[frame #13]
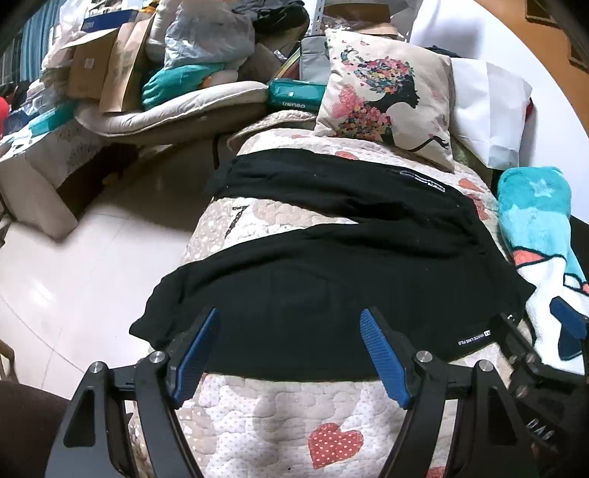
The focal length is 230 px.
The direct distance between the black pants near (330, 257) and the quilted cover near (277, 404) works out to 16 cm.
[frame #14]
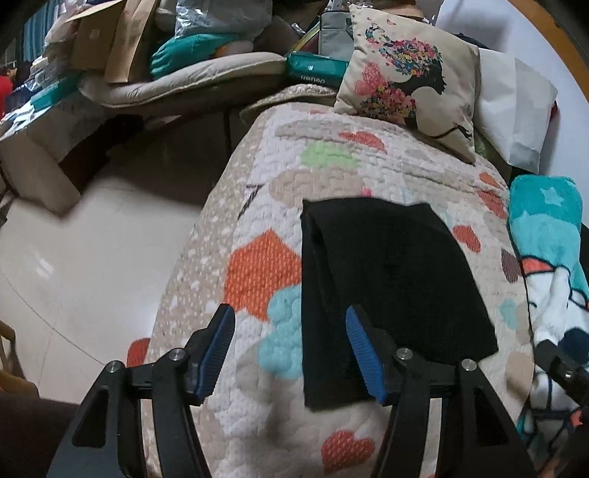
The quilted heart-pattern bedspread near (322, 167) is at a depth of 32 cm.
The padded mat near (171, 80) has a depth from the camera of 41 cm.
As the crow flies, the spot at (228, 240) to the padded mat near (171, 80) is 49 cm.
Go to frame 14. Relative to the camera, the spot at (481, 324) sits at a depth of 15 cm.
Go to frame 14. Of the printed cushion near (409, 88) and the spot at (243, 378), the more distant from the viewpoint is the printed cushion near (409, 88).
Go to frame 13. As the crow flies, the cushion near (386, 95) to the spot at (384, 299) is 47 cm.
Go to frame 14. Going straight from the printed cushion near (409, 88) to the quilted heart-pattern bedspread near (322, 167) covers 32 cm.
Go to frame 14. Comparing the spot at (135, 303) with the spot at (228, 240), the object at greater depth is the spot at (135, 303).
